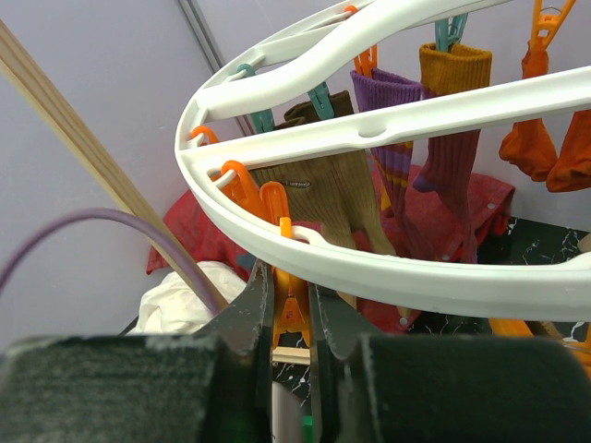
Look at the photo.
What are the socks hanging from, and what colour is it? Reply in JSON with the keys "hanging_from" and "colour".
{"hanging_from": "rack", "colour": "white"}
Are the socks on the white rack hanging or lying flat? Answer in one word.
Hanging
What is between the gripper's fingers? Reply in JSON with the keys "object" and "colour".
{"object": "clothespin", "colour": "orange"}
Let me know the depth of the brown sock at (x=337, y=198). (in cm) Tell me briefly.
Approximately 37.2 centimetres.
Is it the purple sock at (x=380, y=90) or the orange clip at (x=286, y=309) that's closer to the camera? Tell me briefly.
The nearer one is the orange clip.
